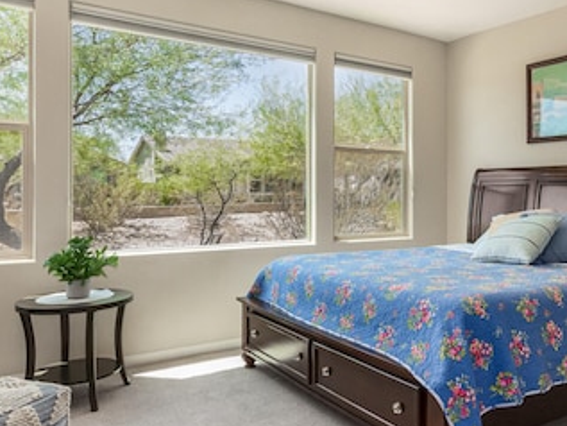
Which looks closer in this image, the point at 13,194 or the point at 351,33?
the point at 13,194

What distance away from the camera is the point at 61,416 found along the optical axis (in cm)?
253

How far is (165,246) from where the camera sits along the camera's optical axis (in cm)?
430

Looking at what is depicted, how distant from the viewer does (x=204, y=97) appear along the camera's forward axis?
4.38 meters

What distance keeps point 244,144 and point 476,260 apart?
6.93ft

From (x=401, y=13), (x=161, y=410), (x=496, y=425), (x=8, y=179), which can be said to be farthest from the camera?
(x=401, y=13)

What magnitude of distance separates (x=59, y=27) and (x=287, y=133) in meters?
1.79

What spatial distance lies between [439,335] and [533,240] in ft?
4.85

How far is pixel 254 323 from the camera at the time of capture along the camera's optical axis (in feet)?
12.4

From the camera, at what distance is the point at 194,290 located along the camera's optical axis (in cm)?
428

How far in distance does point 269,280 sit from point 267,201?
1081mm

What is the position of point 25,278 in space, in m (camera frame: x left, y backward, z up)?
(1.56, -3.77, -0.40)

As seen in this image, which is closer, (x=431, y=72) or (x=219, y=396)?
(x=219, y=396)

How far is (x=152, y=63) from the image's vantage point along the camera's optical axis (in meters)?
4.19

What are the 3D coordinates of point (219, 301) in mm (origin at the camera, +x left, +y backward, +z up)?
(458, -4371, -672)

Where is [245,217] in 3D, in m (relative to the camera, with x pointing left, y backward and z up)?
(0.27, -4.57, -0.03)

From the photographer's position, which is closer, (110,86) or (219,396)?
(219,396)

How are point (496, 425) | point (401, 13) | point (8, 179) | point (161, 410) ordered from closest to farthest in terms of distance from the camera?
1. point (496, 425)
2. point (161, 410)
3. point (8, 179)
4. point (401, 13)

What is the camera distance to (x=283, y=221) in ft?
15.4

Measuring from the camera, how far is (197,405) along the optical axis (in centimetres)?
326

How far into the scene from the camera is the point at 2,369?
12.2 ft

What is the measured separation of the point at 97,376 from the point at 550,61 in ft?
13.2

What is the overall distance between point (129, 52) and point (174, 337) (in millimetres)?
2075
